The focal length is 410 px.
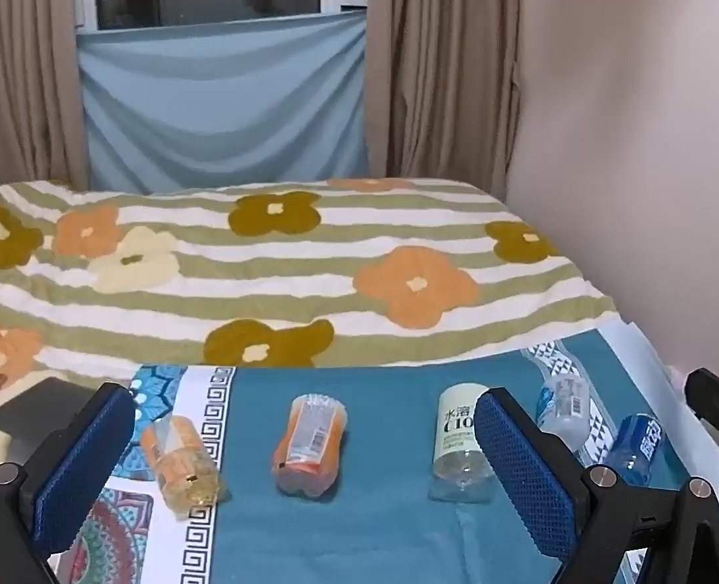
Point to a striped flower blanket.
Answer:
(244, 264)

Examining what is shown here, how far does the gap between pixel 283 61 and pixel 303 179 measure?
47.8cm

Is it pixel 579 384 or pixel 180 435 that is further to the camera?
pixel 579 384

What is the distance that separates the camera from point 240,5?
1.178 metres

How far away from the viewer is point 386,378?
486 millimetres

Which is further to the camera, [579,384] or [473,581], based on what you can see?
[579,384]

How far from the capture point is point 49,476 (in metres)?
0.058

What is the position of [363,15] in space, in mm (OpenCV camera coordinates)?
(46, -1017, 1259)

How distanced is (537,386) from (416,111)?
1179mm

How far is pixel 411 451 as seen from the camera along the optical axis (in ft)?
1.304

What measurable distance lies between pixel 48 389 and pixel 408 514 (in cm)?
61.3

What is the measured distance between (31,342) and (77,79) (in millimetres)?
990

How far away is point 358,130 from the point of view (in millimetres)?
1511

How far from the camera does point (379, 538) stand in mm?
314

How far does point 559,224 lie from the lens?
122.2 centimetres

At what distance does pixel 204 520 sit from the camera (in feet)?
1.012

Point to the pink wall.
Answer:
(640, 66)

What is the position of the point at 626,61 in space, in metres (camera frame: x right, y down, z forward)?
(0.748, -0.596, 0.793)

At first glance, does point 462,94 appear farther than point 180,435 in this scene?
Yes
